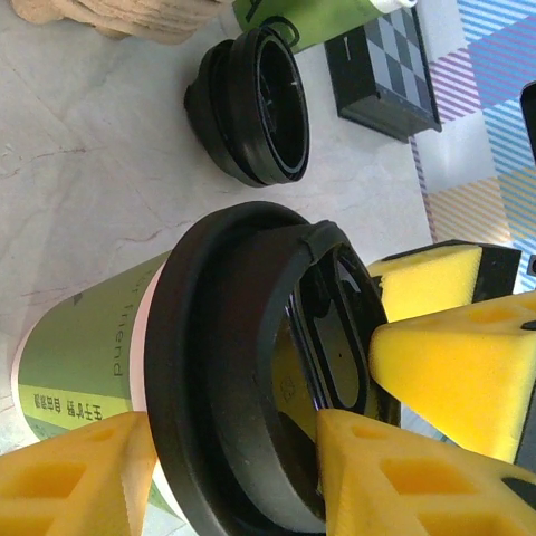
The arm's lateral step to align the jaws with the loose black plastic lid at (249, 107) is 1.2 cm to the right.
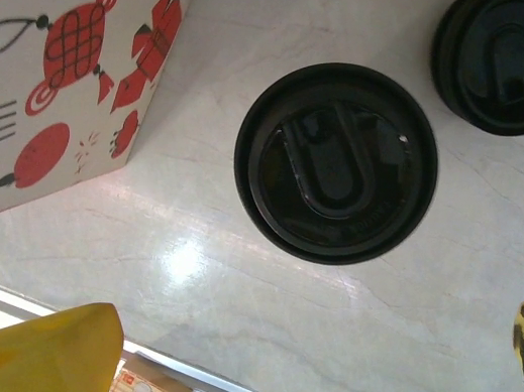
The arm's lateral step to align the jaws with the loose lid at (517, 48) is 12.2 cm to the right.
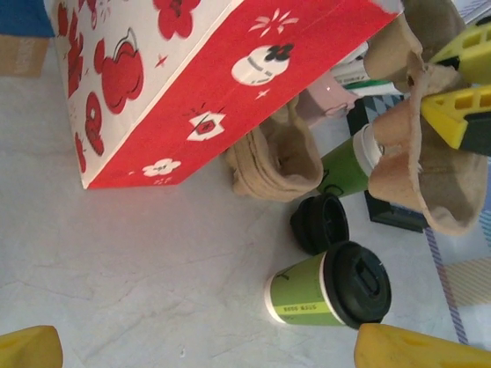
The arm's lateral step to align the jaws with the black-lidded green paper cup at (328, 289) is 11.7 cm to the right.
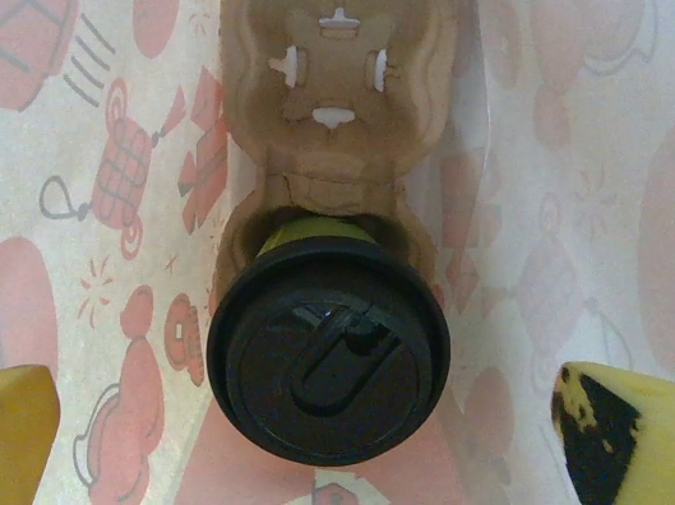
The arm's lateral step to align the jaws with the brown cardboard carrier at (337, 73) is 2.0 cm to the right.
